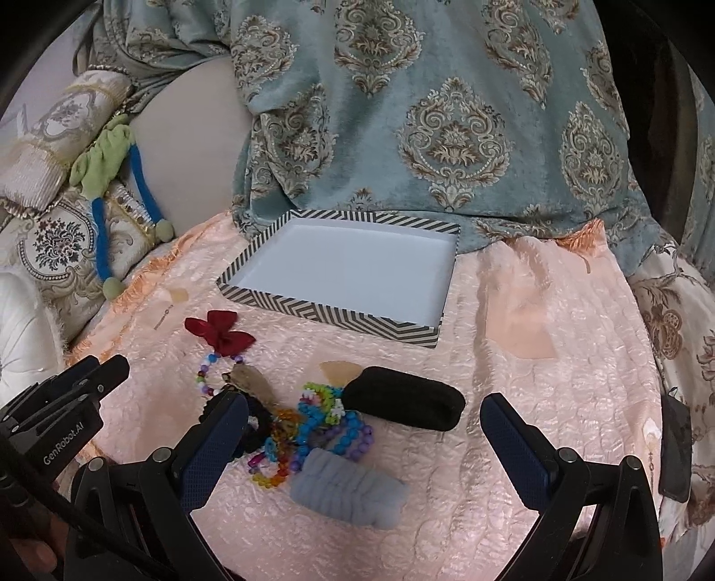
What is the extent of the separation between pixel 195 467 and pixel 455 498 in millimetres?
202

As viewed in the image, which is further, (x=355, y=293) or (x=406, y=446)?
(x=355, y=293)

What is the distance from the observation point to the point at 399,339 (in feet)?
1.02

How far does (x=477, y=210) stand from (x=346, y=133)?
0.930 ft

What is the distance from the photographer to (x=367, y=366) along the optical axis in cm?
29.7

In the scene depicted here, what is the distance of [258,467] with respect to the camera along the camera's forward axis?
21.6 centimetres

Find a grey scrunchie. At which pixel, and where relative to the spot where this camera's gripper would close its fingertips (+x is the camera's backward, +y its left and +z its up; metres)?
(349, 490), offset (-0.038, 0.009, -0.085)

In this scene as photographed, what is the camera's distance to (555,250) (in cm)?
37.0

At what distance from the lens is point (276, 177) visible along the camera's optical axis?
0.49 m

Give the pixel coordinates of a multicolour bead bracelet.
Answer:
[203, 380]

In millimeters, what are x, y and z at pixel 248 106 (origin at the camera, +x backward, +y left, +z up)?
(-403, 227, 428)

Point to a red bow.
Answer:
[219,333]

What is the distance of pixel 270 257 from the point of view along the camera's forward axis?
0.47 m

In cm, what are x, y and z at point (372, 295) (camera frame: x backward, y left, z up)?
(-36.9, -1.6, 2.9)

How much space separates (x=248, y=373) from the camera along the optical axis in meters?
0.26

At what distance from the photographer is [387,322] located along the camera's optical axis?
0.30 metres

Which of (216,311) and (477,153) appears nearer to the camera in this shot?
(216,311)

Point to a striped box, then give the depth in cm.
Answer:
[331, 309], 31.4 cm

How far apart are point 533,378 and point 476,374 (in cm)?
6.6

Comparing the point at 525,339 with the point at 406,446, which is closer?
the point at 406,446

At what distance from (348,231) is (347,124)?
211 mm

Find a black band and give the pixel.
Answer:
(405, 398)
